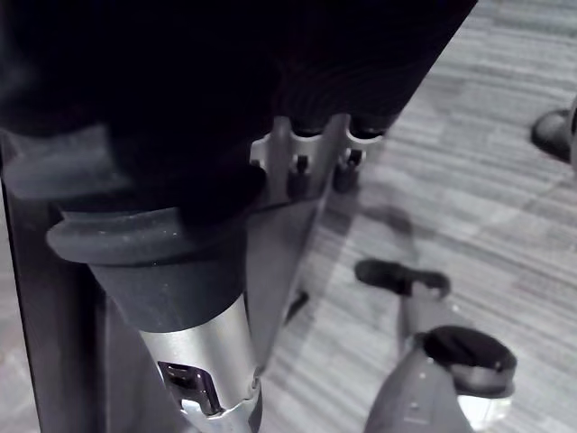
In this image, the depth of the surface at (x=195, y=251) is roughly 6.2 centimeters.
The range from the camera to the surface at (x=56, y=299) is 12.7 centimeters.
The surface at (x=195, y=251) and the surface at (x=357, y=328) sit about 68.2 centimeters from each other.
